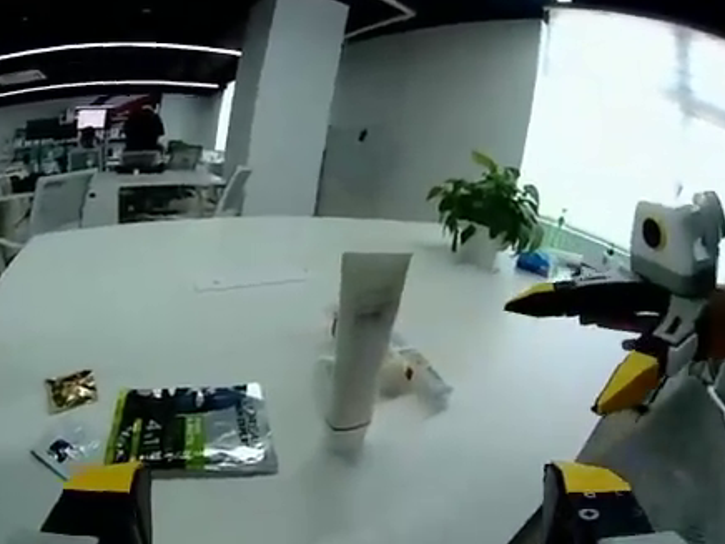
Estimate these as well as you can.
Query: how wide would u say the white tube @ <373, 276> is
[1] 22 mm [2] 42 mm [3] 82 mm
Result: [2]
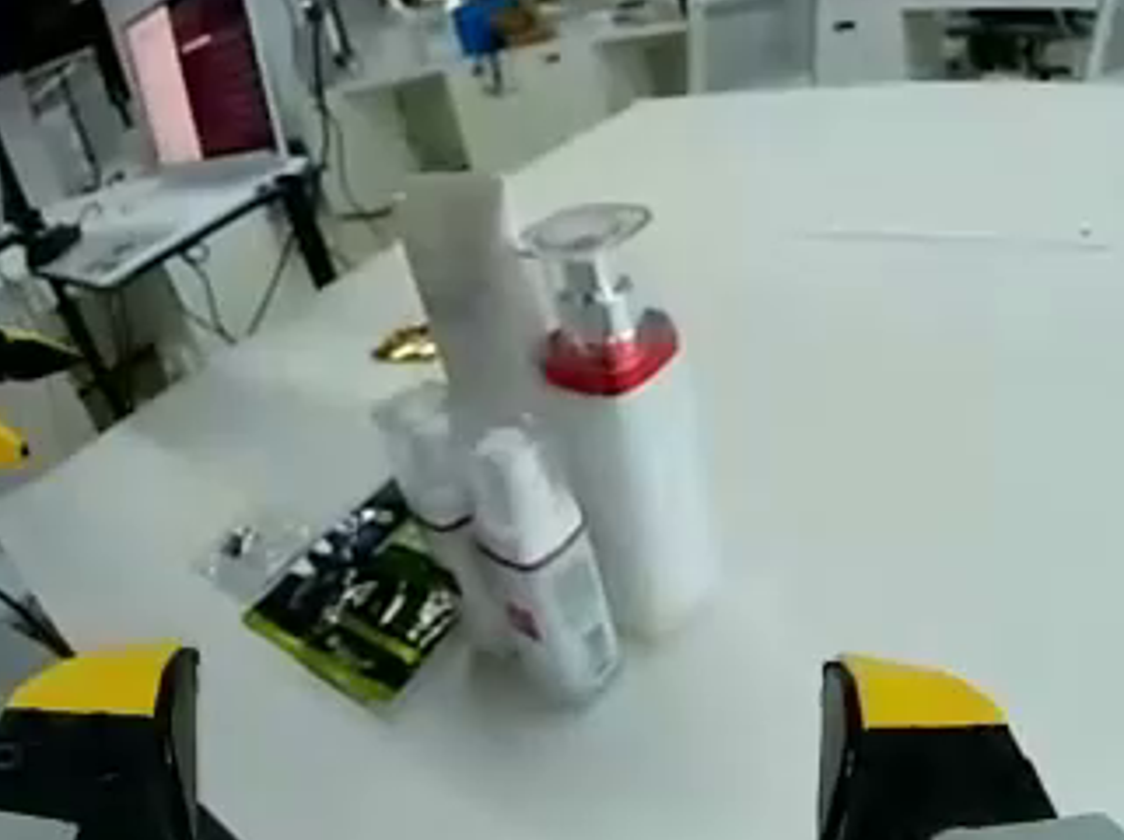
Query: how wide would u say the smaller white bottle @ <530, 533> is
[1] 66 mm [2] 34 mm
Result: [2]
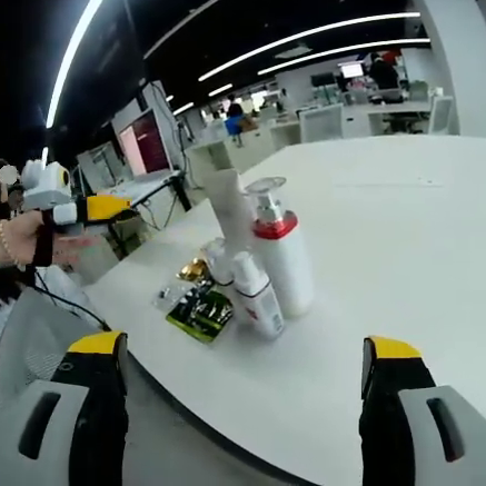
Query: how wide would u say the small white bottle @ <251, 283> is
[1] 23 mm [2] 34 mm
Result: [2]
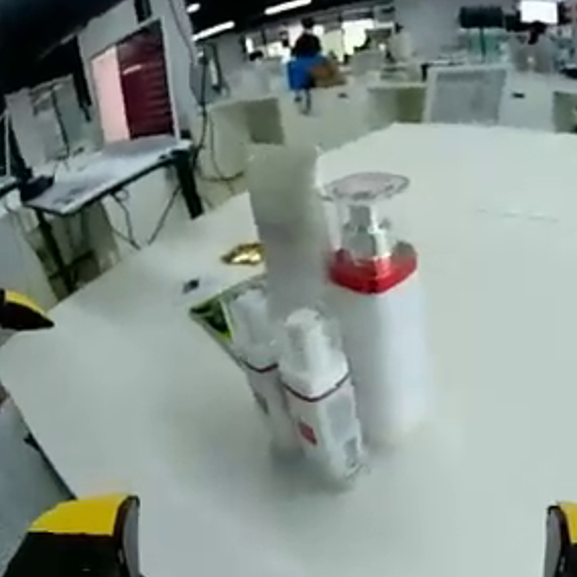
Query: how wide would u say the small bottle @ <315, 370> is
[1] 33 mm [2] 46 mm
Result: [1]
